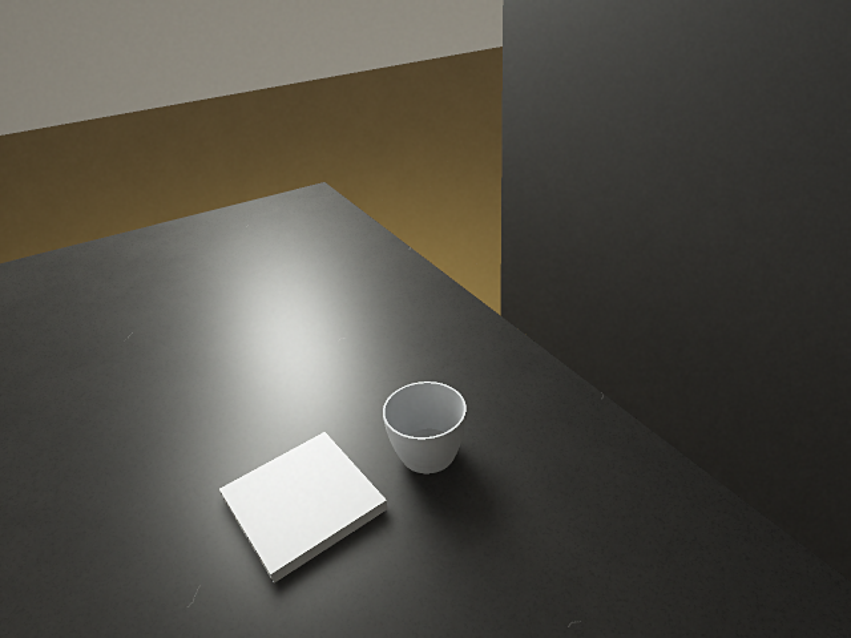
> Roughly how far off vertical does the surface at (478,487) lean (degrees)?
90
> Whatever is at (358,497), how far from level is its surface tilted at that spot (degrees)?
0
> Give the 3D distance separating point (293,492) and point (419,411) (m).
0.109
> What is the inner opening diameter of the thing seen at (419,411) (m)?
0.056
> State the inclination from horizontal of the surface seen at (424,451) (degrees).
83
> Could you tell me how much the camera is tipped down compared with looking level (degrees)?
34
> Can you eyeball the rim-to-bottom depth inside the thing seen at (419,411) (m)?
0.040
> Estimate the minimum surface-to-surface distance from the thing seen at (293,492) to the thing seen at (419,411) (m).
0.027
